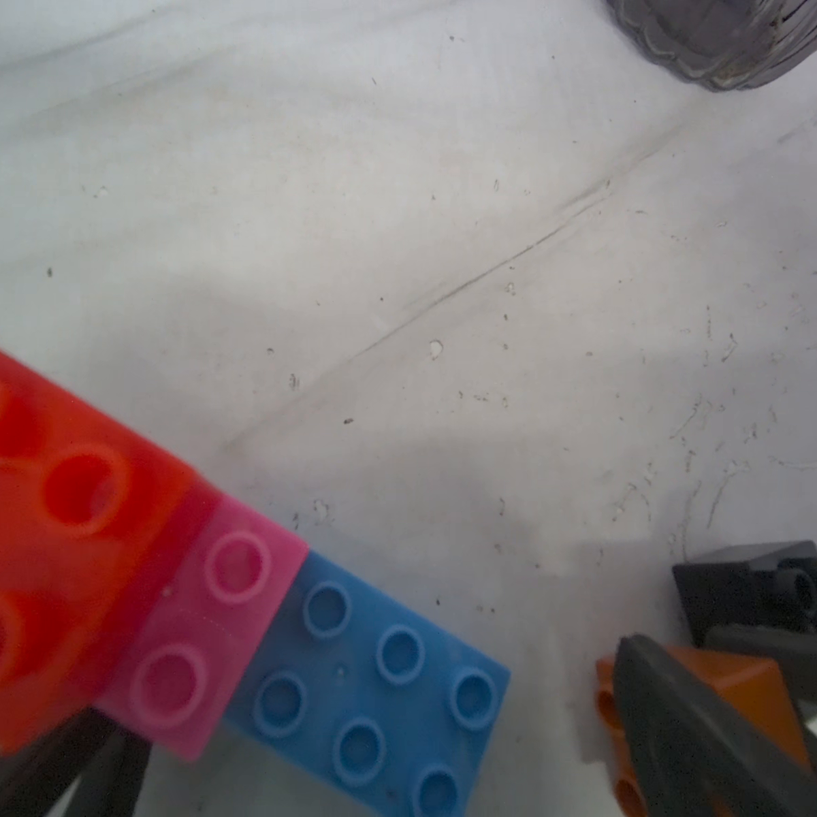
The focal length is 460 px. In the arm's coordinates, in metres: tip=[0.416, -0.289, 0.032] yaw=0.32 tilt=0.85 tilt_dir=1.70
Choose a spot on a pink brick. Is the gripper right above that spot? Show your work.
Pink brick: pixel (173, 682)
Going straight down, the gripper lands at: (396, 662)
Offset right in the image ≈ -0.037 m
Offset up in the image ≈ 0.002 m
Image right, in the arm's axes = (cos(yaw), sin(yaw)) = (cos(0.32), sin(0.32)) = (0.949, 0.315)
Image up, in the arm's axes = (-sin(yaw), cos(yaw)) = (-0.315, 0.949)
Move = offset right × image right + offset up × image up = -0.037 × (0.949, 0.315) + 0.002 × (-0.315, 0.949) = (-0.036, -0.010) m
Goal = tip + move = (0.416, -0.289) + (-0.036, -0.010) = (0.380, -0.299) m
Length of the move = √((-0.036)² + (-0.010)²) = 0.037 m
Lined up (within 0.02 m)? 0.037 ≥ 0.02, so no
